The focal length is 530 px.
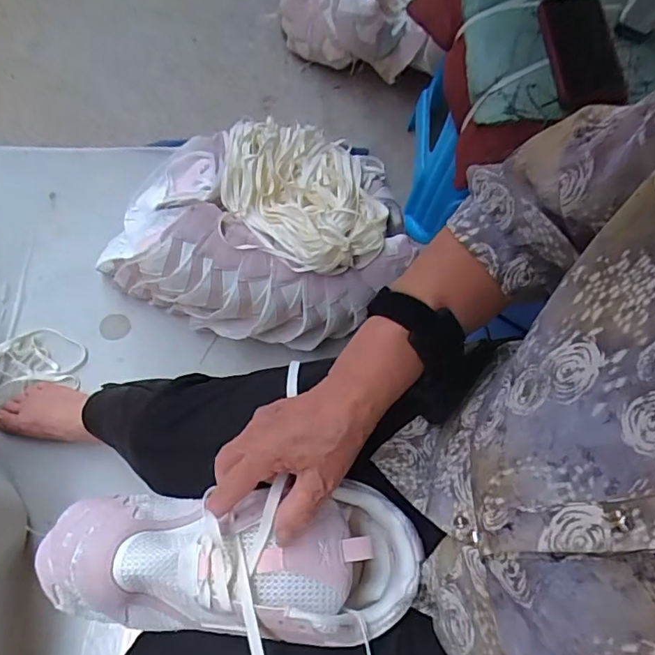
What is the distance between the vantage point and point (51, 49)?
3.695 ft

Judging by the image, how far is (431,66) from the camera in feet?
3.392

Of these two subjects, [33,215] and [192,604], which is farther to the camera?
[33,215]

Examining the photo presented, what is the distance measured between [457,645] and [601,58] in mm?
721

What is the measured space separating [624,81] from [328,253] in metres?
0.429

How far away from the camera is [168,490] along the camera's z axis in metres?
0.444

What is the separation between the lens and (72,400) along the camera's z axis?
769 mm

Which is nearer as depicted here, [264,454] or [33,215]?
[264,454]

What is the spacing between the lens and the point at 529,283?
0.365 meters

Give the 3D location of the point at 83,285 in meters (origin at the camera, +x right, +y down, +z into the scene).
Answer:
(-0.411, -0.069, 0.872)

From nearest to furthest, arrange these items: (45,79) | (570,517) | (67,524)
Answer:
(570,517), (67,524), (45,79)

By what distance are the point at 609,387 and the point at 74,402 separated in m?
0.725

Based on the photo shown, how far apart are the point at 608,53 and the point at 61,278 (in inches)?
34.57

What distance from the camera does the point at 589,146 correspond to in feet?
1.028

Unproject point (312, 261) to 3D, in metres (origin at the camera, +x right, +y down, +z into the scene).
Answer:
(-0.021, -0.088, 0.719)

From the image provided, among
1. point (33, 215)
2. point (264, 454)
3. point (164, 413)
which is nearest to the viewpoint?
point (264, 454)

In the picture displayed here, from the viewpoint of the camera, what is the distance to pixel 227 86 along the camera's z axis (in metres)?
1.129

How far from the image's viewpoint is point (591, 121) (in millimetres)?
329

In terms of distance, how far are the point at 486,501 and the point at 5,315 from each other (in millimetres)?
857

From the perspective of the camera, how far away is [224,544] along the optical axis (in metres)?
0.362

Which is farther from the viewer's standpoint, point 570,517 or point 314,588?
point 314,588

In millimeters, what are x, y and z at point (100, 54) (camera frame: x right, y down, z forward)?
(-484, -577, 1121)

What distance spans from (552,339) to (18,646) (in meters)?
0.730
